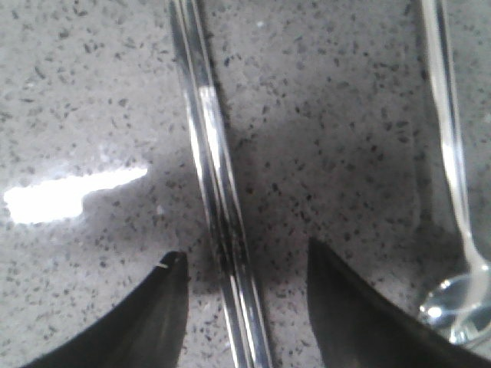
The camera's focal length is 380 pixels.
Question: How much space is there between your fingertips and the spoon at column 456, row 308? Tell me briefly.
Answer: The spoon at column 456, row 308 is located 83 millimeters from the end effector's fingertips.

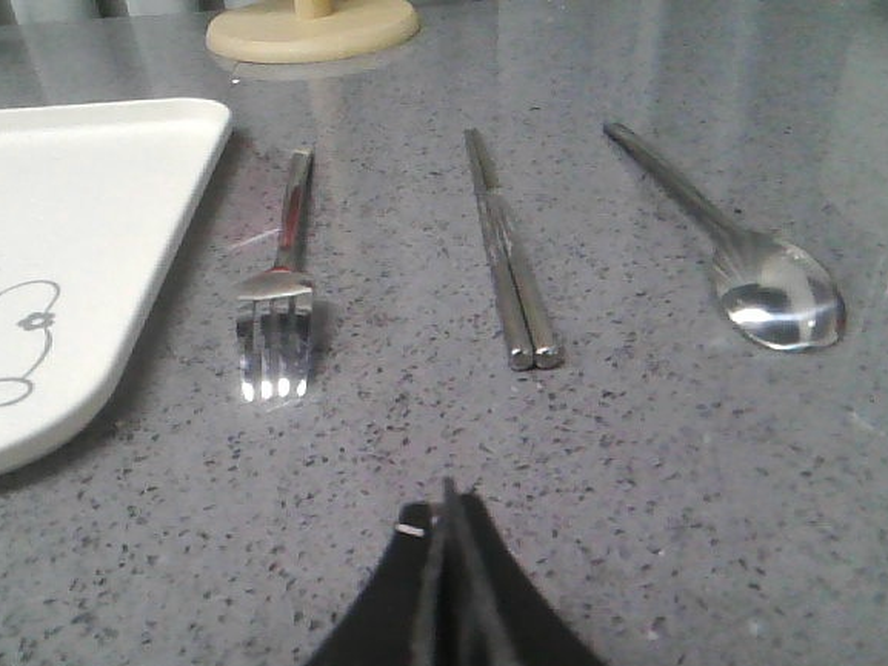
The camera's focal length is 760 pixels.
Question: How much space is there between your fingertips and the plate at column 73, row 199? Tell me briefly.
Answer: The plate at column 73, row 199 is located 282 millimeters from the end effector's fingertips.

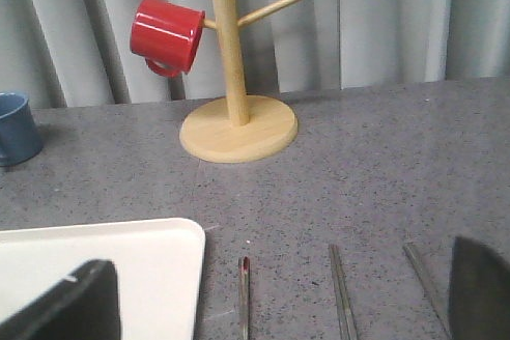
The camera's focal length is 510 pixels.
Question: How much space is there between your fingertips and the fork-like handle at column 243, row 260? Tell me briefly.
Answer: The fork-like handle at column 243, row 260 is located 346 millimeters from the end effector's fingertips.

